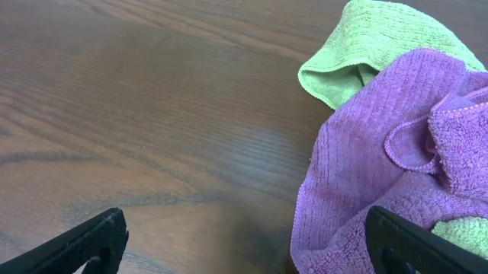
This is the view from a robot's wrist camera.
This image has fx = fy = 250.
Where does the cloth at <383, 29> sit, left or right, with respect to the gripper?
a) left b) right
b
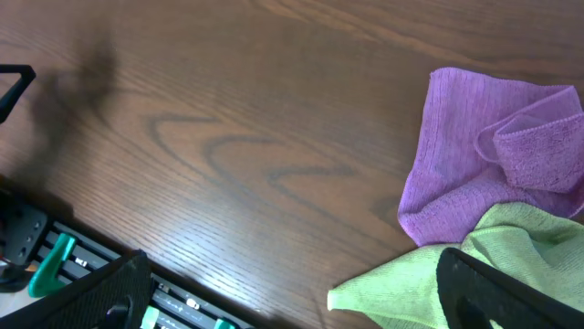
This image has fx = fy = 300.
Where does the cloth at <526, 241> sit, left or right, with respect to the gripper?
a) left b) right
b
